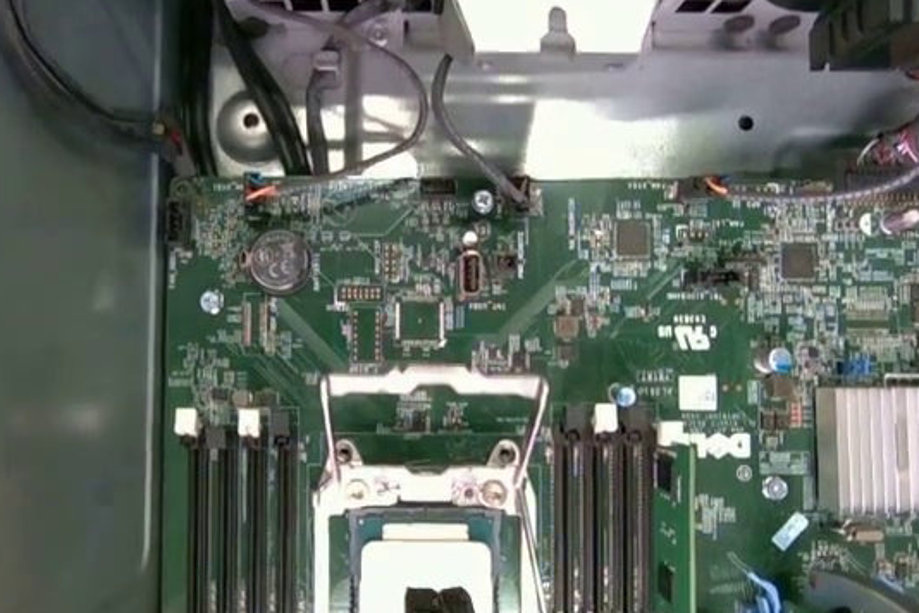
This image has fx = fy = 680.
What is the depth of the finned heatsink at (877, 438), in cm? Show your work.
Physical size ≈ 4.2 cm
Edges: (877, 386), (877, 513)
Apparent size = 513 − 386 = 127 px
Depth = focal length × physical size / apparent size = 680 × 4.2 / 127 = 22.5 cm
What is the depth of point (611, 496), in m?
0.228
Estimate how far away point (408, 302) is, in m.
0.237
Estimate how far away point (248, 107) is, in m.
0.256
